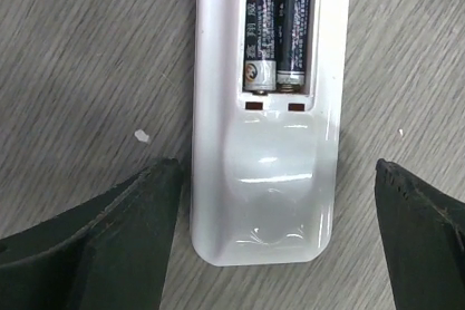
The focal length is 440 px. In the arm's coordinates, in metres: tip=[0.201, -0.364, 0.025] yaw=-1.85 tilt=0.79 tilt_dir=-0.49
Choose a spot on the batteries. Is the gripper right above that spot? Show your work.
Batteries: at (278, 16)
Where the gripper would land: (276, 169)
Offset right in the picture ~ 0.000 m
Offset up in the picture ~ 0.051 m
Picture right, in the arm's axes = (cos(yaw), sin(yaw)) = (cos(-1.85), sin(-1.85)) = (-0.276, -0.961)
Picture up, in the arm's axes = (-sin(yaw), cos(yaw)) = (0.961, -0.276)
Move = offset right * picture right + offset up * picture up = 0.000 * (-0.276, -0.961) + 0.051 * (0.961, -0.276) = (0.049, -0.014) m
New position = tip + move = (0.201, -0.364) + (0.049, -0.014) = (0.250, -0.378) m
Distance to move = sqrt(0.049**2 + (-0.014)**2) = 0.051 m
Lined up (within 0.02 m)? 0.051 >= 0.02, so no
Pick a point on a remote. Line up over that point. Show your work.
Remote: at (267, 59)
Where the gripper would land: (276, 169)
Offset right in the picture ~ -0.004 m
Offset up in the picture ~ 0.037 m
Picture right, in the arm's axes = (cos(yaw), sin(yaw)) = (cos(-1.85), sin(-1.85)) = (-0.276, -0.961)
Picture up, in the arm's axes = (-sin(yaw), cos(yaw)) = (0.961, -0.276)
Move = offset right * picture right + offset up * picture up = -0.004 * (-0.276, -0.961) + 0.037 * (0.961, -0.276) = (0.037, -0.006) m
New position = tip + move = (0.201, -0.364) + (0.037, -0.006) = (0.238, -0.370) m
Distance to move = sqrt(0.037**2 + (-0.006)**2) = 0.037 m
Lined up already (within 0.02 m)? 0.037 >= 0.02, so no
